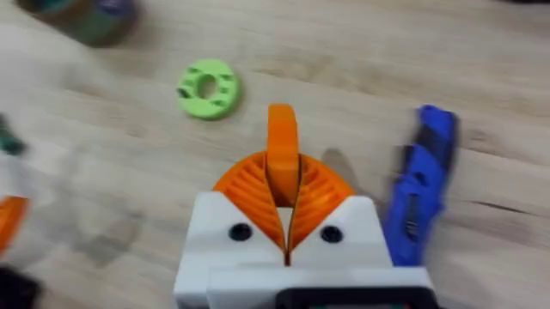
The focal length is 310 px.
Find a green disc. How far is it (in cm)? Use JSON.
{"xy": [210, 107], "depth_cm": 44.0}
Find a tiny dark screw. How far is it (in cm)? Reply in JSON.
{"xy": [331, 233], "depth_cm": 13.9}
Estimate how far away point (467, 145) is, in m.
0.383
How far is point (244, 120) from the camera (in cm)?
44.7
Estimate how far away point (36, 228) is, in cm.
47.2
